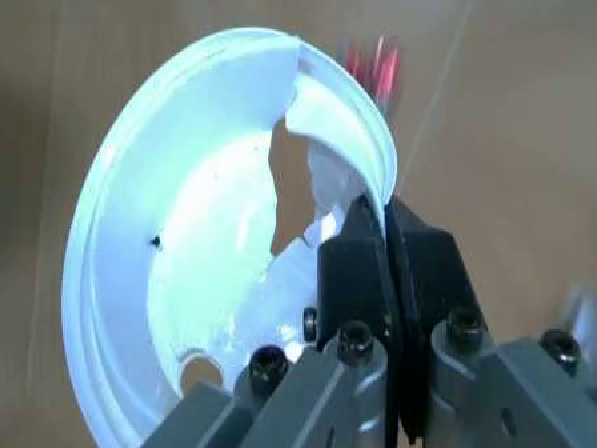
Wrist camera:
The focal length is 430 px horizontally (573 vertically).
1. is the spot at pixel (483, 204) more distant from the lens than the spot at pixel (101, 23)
No
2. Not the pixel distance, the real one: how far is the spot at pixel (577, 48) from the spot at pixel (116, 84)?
Approx. 68.2 cm
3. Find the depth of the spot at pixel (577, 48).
Approx. 62.8 cm
